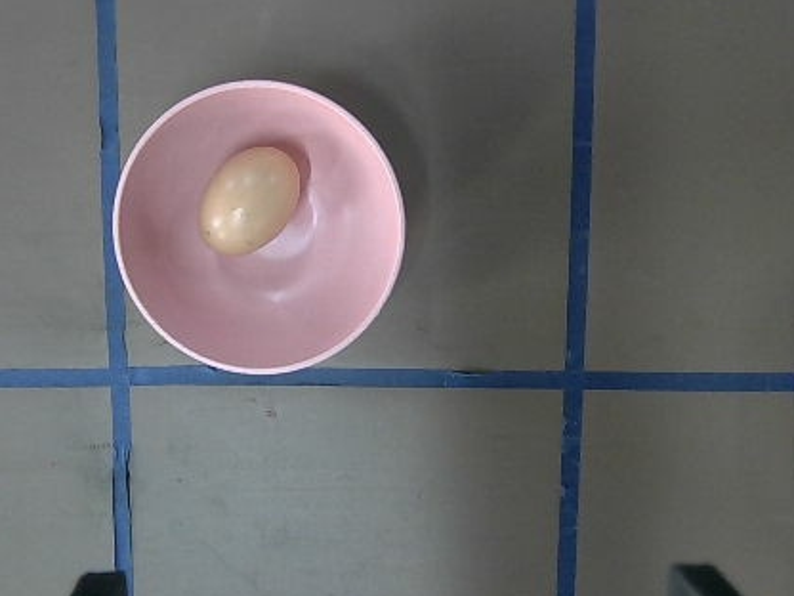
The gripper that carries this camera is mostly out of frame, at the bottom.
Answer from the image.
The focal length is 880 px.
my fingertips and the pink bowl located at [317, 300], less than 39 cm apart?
Yes
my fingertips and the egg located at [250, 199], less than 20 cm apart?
No
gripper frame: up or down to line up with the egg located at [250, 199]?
Up
